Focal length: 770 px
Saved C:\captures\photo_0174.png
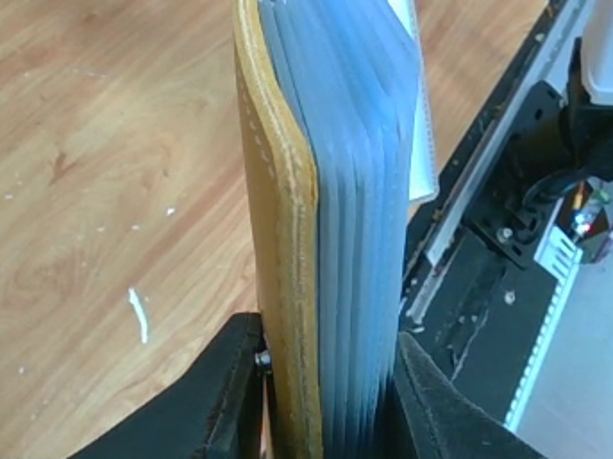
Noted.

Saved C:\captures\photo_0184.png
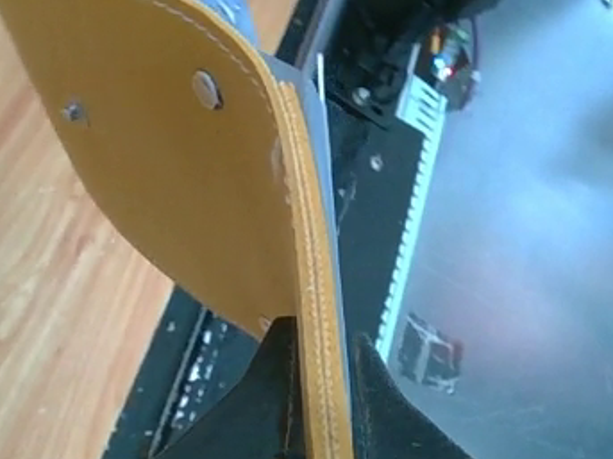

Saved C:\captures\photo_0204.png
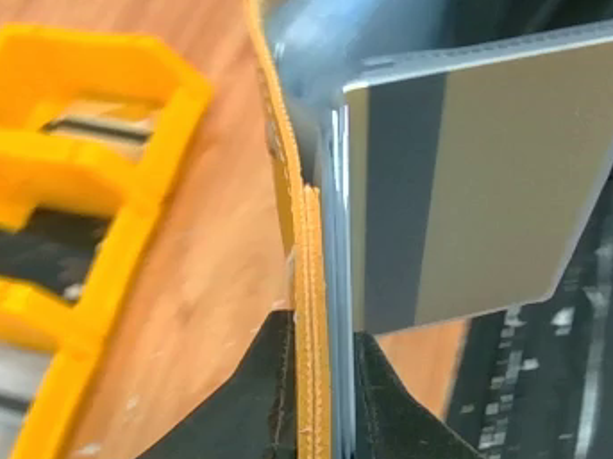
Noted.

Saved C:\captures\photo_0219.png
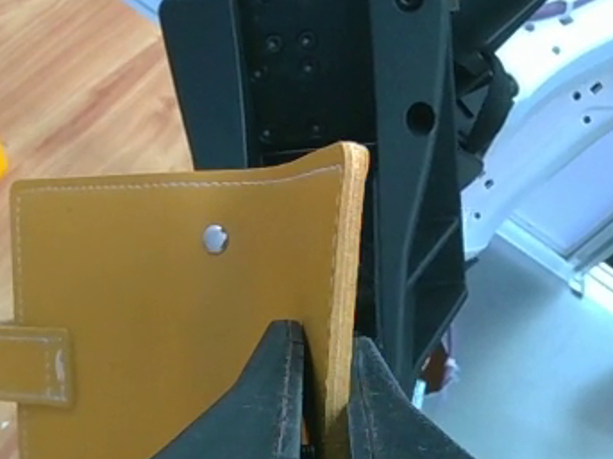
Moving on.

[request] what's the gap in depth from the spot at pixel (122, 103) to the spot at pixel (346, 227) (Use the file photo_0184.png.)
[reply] Estimated 0.397 m.
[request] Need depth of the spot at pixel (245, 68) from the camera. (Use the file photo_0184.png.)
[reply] Depth: 0.105 m.
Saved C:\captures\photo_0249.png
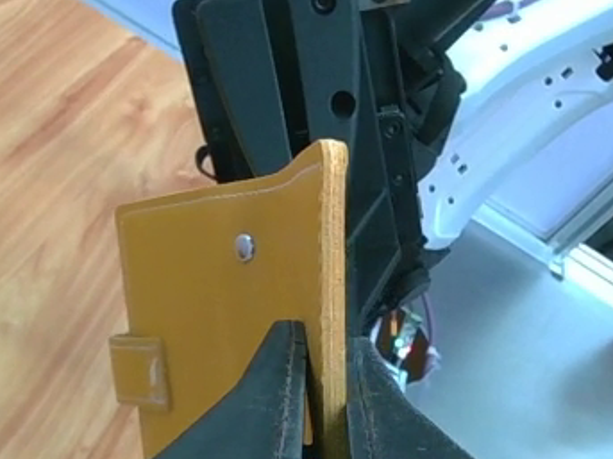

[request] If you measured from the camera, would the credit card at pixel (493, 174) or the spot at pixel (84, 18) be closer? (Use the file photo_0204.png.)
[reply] I'd say the credit card at pixel (493, 174).
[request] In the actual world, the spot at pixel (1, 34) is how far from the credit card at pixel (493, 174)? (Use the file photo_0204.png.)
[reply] Somewhere around 0.617 m.
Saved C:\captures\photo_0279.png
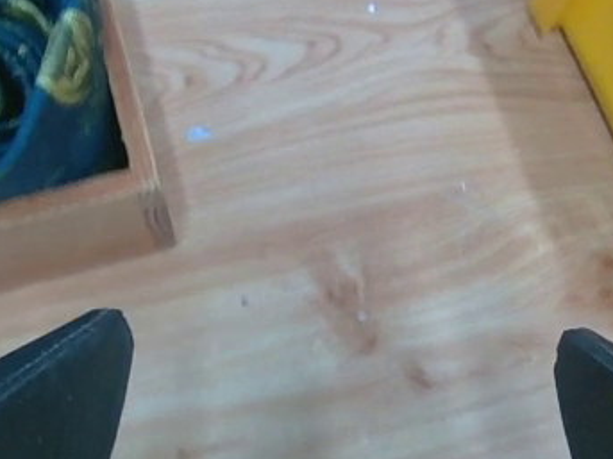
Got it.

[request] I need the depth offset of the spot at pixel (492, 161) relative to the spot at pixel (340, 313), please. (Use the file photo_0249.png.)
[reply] Just about 0.450 m.
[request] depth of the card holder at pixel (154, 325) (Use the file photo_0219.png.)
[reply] That's 0.182 m.
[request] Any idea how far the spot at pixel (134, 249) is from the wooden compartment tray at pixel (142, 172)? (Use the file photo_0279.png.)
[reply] Close to 0.042 m.
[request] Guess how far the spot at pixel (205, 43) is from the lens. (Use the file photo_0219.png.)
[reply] Its depth is about 0.211 m.
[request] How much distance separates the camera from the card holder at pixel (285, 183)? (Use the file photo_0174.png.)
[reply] The camera is 0.088 m from the card holder at pixel (285, 183).
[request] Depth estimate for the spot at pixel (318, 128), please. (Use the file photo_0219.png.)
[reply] 0.226 m from the camera.
